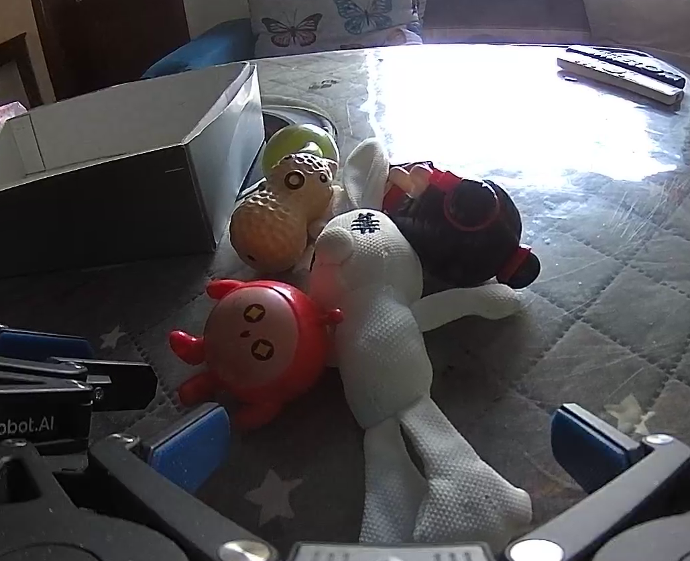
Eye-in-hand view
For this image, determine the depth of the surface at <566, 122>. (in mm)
397 mm from the camera.

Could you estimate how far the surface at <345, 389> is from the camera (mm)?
It's 182 mm away.

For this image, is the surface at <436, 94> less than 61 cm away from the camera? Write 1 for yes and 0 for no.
1

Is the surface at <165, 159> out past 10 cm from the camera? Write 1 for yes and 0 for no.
1

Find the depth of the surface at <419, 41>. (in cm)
154.0 cm from the camera.

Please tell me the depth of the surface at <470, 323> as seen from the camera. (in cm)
Its depth is about 22.7 cm.

